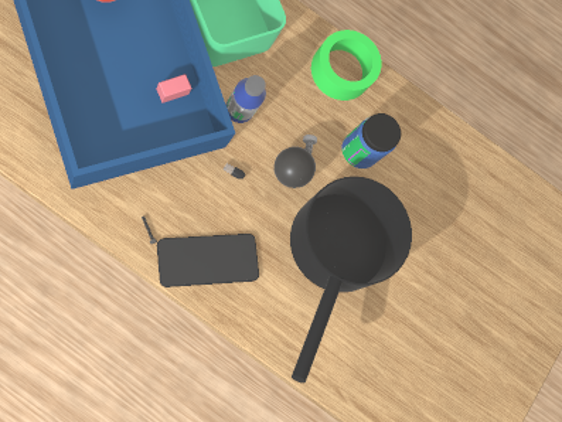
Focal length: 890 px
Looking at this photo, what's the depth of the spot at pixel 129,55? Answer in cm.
144 centimeters.
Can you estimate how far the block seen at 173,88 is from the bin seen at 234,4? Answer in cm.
20 centimeters.
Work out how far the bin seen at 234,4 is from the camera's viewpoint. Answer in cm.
151 centimeters.
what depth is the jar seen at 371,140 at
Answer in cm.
141 centimeters.
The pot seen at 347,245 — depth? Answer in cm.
146 centimeters.
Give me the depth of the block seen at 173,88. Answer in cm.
141 centimeters.
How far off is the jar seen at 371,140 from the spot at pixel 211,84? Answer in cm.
26 centimeters.
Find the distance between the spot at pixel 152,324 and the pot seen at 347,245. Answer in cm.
73 centimeters.
